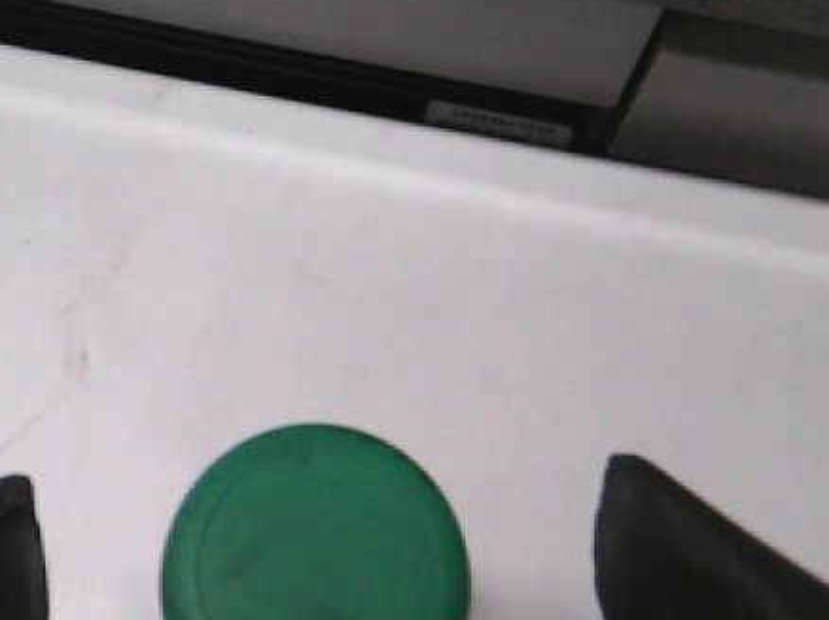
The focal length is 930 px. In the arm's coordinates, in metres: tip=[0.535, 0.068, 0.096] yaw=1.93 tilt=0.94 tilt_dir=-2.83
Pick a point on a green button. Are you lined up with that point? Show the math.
Green button: at (315, 573)
Spot straight below the gripper: (335, 538)
Error right in the image ≈ -0.003 m
Error up in the image ≈ -0.004 m
Image right, in the arm's axes = (cos(yaw), sin(yaw)) = (cos(1.93), sin(1.93)) = (-0.352, 0.936)
Image up, in the arm's axes = (-sin(yaw), cos(yaw)) = (-0.936, -0.352)
Move = error right × image right + error up × image up = -0.003 × (-0.352, 0.936) + (-0.004) × (-0.936, -0.352) = (0.005, -0.001) m
Goal = tip + move = (0.535, 0.068) + (0.005, -0.001) = (0.540, 0.067) m
Distance to move = √(0.005² + (-0.001)²) = 0.005 m
Lined up (within 0.02 m)? 0.005 < 0.02, so yes
